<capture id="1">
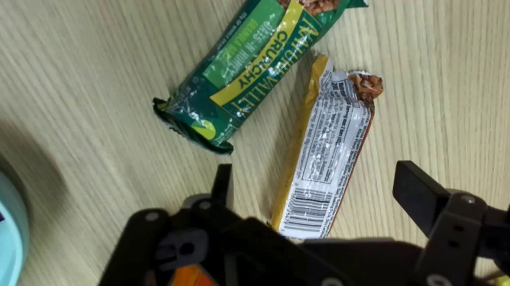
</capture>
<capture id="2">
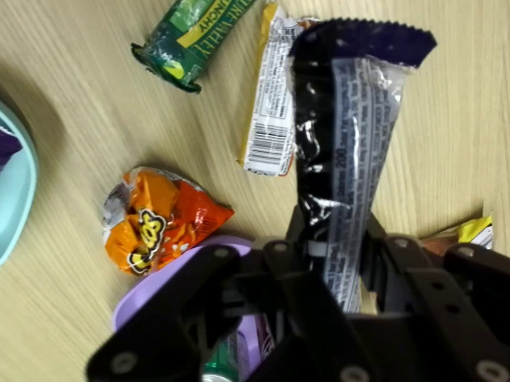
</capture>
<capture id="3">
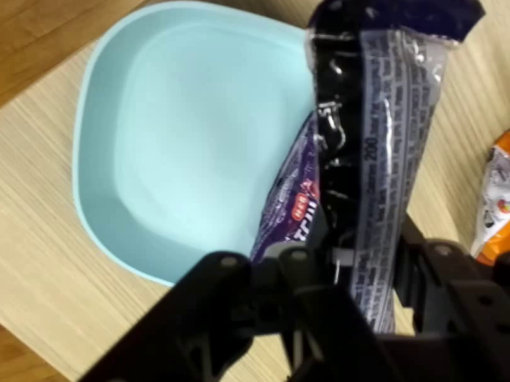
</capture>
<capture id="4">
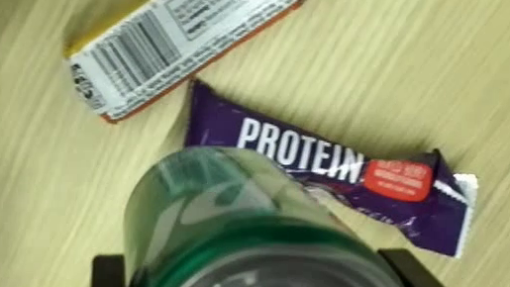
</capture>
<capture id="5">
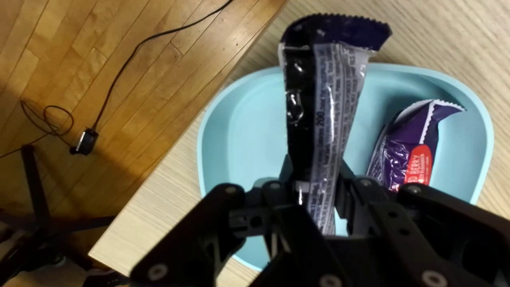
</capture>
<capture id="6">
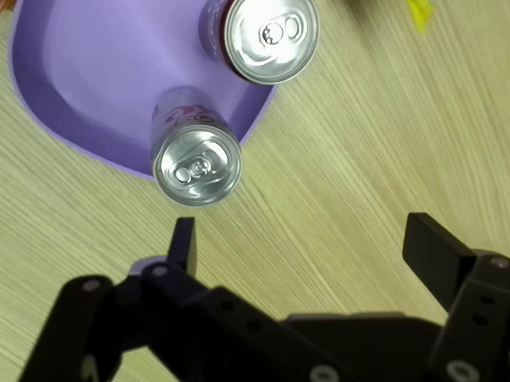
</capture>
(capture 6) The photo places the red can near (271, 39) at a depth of 207 mm.
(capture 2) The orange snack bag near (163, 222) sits 285 mm from the camera.
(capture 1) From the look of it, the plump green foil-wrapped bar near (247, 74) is 157 mm from the camera.
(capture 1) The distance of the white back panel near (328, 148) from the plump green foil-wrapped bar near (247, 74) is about 64 mm.
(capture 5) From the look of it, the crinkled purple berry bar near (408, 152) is 184 mm from the camera.
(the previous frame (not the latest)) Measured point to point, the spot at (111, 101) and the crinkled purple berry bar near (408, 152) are 1085 mm apart.
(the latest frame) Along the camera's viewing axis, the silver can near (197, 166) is 230 mm out.
